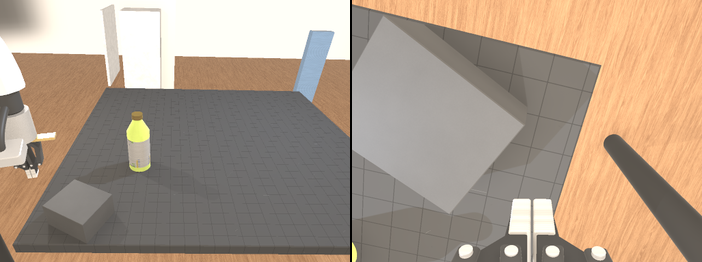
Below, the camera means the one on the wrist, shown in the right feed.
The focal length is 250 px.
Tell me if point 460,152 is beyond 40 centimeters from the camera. no
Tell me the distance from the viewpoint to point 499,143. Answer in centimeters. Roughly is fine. 18
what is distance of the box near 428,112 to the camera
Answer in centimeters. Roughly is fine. 17
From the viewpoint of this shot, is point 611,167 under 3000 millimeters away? yes
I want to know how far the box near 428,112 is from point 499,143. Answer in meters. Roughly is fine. 0.05
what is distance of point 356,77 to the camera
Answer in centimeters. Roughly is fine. 17
